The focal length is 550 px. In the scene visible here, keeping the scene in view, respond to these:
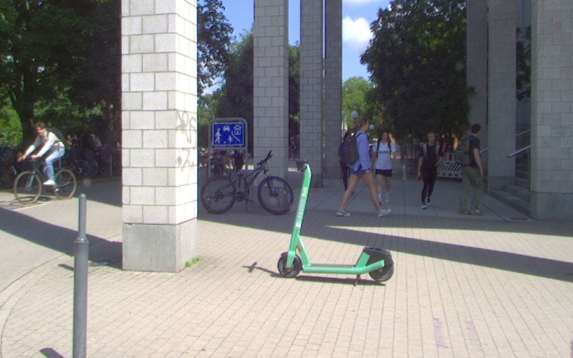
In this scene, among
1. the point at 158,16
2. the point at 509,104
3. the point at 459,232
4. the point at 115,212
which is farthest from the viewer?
the point at 509,104

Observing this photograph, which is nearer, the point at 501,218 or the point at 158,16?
the point at 158,16

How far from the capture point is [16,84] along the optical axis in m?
16.9

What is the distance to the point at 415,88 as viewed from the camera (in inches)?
882

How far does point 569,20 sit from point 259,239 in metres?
6.92

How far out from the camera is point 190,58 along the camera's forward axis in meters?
6.08

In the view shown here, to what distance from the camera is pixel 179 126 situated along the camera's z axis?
19.1 ft

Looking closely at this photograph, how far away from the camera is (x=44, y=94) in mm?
17301

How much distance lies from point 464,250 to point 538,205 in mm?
4139

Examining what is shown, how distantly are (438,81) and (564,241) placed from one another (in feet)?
50.3

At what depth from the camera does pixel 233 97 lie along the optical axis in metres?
52.4

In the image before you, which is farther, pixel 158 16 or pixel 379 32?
pixel 379 32

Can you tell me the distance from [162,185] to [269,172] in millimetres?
5470

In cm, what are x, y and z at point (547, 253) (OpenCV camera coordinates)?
(316, 86, 688)

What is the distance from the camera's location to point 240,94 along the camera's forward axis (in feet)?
172

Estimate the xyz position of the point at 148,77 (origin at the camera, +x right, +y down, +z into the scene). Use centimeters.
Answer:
(-151, -106, 582)

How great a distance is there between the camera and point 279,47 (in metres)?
11.1

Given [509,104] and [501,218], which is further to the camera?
[509,104]

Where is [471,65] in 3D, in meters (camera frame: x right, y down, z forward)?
(6.88, -4.11, 20.64)

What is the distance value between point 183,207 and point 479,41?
17.5 m

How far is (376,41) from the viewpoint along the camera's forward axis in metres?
23.6

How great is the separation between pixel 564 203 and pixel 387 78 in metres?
15.1

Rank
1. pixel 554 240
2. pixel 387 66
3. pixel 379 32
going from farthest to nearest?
pixel 387 66 → pixel 379 32 → pixel 554 240
